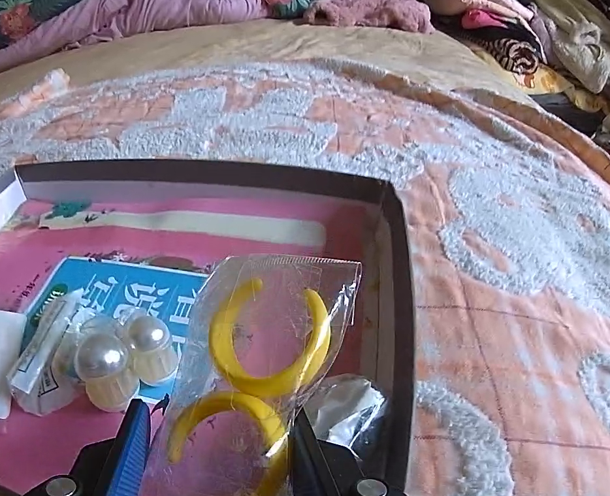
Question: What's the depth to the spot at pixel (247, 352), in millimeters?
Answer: 109mm

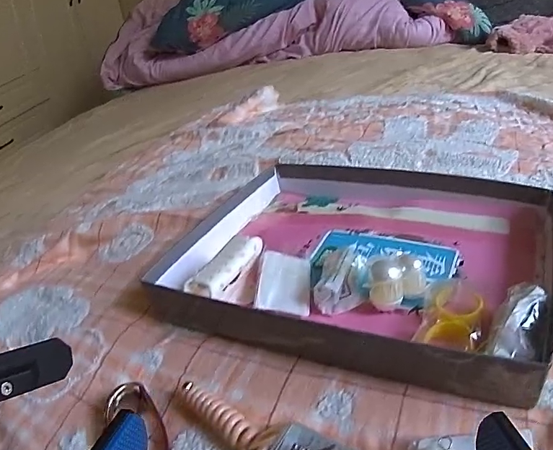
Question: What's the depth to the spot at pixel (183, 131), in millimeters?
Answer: 839mm

